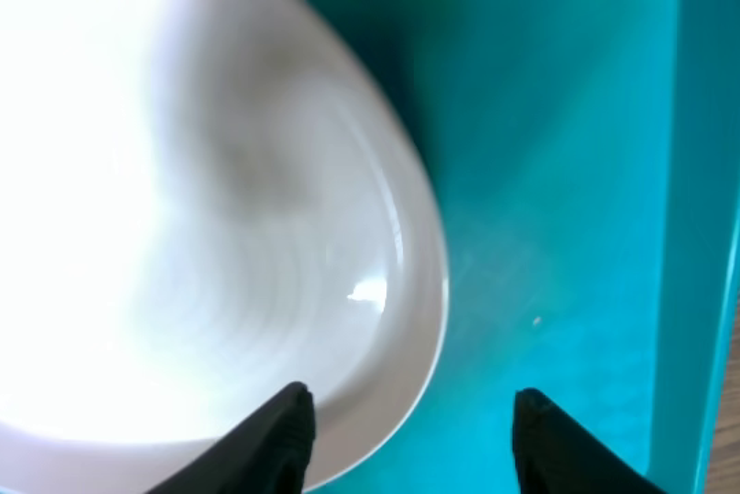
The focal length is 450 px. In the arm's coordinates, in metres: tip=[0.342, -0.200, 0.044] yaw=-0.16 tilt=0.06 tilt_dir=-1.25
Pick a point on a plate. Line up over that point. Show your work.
Plate: pixel (211, 261)
Spot straight below the gripper: (408, 294)
Error right in the image ~ -0.057 m
Error up in the image ~ 0.009 m
Image right, in the arm's axes = (cos(yaw), sin(yaw)) = (cos(-0.16), sin(-0.16)) = (0.987, -0.159)
Image up, in the arm's axes = (-sin(yaw), cos(yaw)) = (0.159, 0.987)
Move = error right * image right + error up * image up = -0.057 * (0.987, -0.159) + 0.009 * (0.159, 0.987) = (-0.055, 0.018) m
New position = tip + move = (0.342, -0.200) + (-0.055, 0.018) = (0.287, -0.182) m
Length of the move = sqrt((-0.055)**2 + 0.018**2) = 0.058 m
Already lined up (within 0.02 m)? 0.058 >= 0.02, so no
